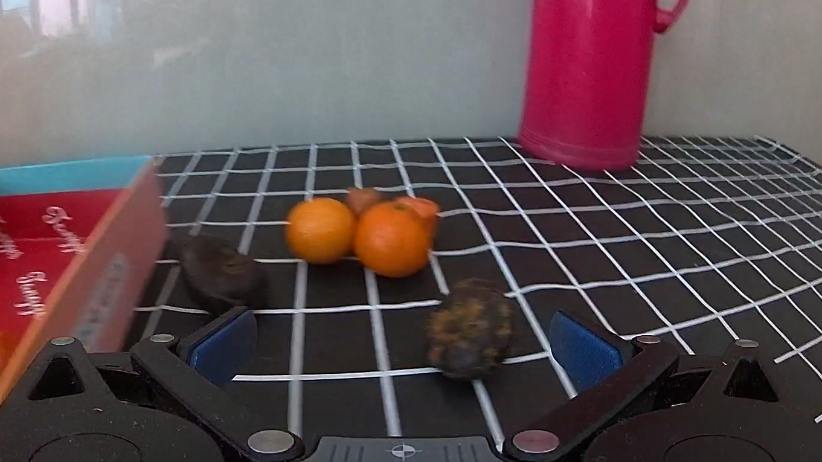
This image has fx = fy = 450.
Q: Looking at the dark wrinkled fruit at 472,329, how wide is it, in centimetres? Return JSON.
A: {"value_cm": 4.1}
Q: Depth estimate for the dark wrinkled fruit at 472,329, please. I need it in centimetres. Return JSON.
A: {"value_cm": 17.6}
